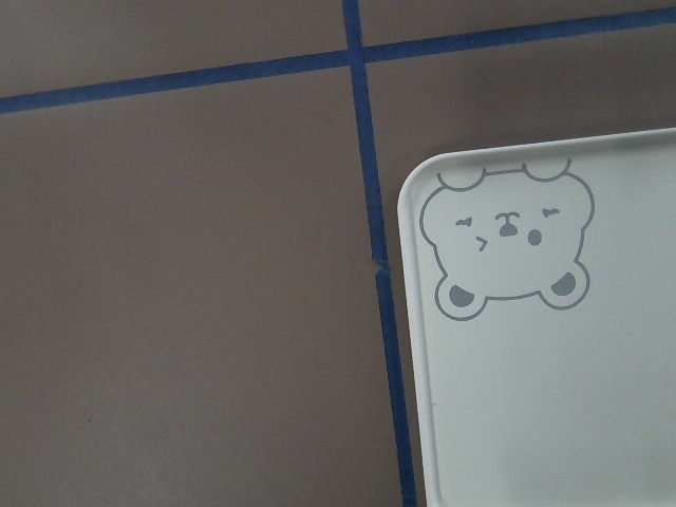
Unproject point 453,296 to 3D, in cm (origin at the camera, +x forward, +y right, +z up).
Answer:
(32.7, 7.7, -2.7)

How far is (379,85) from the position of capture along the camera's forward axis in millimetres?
314

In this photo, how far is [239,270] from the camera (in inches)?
12.98

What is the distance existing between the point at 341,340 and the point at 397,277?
57mm

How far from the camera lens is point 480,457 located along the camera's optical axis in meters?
0.34

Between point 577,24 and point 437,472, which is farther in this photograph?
point 437,472

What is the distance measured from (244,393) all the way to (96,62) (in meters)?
0.24

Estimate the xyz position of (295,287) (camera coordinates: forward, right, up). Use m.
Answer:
(0.330, -0.029, -0.021)

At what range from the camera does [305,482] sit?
346 millimetres

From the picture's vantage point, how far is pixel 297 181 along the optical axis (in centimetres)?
32.2

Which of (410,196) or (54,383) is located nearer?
(410,196)

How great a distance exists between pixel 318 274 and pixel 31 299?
197 millimetres

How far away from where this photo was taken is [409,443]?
0.34 m

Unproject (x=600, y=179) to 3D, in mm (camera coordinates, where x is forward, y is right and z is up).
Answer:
(317, 169, 50)

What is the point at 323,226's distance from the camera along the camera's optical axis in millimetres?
325

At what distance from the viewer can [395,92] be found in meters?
0.31

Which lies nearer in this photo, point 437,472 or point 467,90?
point 467,90

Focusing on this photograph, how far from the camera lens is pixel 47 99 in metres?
0.32

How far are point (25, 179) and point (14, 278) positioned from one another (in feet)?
0.22

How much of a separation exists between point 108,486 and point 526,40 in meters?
0.41

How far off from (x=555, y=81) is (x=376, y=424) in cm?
25.5
